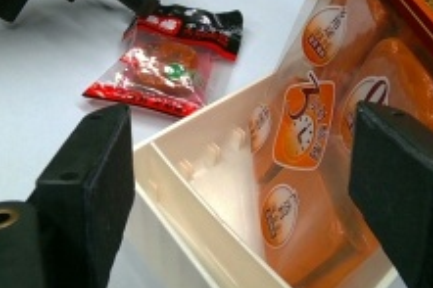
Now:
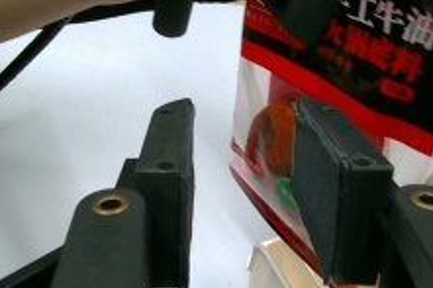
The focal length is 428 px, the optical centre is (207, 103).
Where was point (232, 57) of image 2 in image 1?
out of view
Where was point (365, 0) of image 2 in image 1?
moved
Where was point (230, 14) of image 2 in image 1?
out of view
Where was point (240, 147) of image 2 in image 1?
moved
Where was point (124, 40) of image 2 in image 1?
out of view
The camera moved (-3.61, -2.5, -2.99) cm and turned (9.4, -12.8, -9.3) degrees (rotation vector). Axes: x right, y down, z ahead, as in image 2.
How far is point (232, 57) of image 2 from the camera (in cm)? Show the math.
Match in image 1: out of view, so can't triangulate
Estimated depth: about 59.1 cm
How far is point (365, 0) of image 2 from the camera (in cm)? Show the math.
Match in image 1: it moved, so can't triangulate
Estimated depth: about 15.1 cm
